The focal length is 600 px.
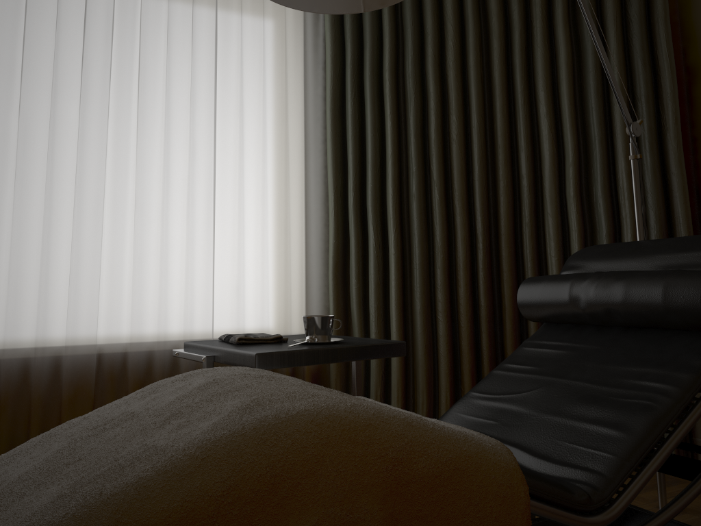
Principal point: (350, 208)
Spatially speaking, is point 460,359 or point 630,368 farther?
point 460,359

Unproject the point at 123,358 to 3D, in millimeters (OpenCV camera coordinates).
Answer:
(-915, 604, 2437)

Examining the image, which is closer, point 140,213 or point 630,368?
point 630,368

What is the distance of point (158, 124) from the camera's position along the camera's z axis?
8.56 ft

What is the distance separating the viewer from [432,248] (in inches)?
106

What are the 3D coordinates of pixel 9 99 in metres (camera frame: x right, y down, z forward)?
(-1.33, -0.42, 2.35)

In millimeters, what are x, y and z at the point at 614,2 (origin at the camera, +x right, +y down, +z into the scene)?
(1102, -860, 2524)

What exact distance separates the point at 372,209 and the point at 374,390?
78 centimetres

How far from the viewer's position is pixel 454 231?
263 cm

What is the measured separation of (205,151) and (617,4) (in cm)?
186

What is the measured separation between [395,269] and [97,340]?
4.09 feet

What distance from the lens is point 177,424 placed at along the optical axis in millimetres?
886

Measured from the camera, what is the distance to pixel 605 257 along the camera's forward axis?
66.7 inches

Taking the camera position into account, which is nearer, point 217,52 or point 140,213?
point 140,213

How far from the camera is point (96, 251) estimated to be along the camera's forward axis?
241cm

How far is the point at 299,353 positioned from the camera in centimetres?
160

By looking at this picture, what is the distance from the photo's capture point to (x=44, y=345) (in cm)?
228

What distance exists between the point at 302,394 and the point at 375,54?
215 cm

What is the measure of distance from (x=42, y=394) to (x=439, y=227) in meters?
1.69

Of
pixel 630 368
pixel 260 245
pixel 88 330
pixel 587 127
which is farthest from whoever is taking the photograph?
pixel 260 245

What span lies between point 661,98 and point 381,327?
1.49 meters

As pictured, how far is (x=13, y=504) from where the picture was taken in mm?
800

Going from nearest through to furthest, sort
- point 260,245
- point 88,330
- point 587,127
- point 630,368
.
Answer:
1. point 630,368
2. point 88,330
3. point 587,127
4. point 260,245
